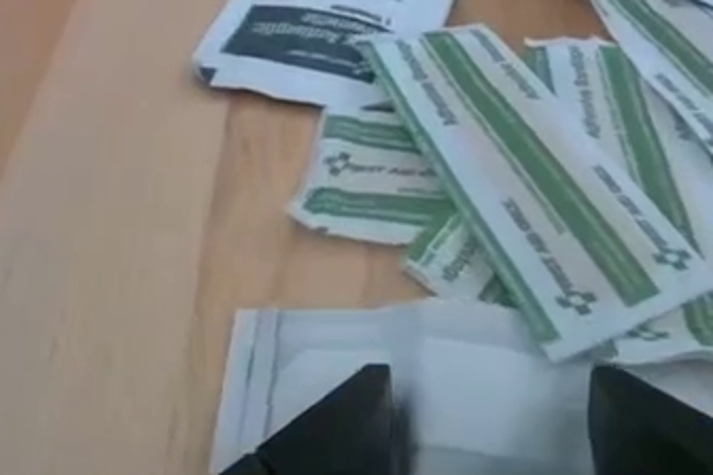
> which way does the green-and-white packet @ (372,200) need to move to get to the green-striped packet @ (593,259)? left or right?
[1] left [2] right
2
> Is the green-and-white packet @ (372,200) less broad than 6 cm?
[1] Yes [2] No
1
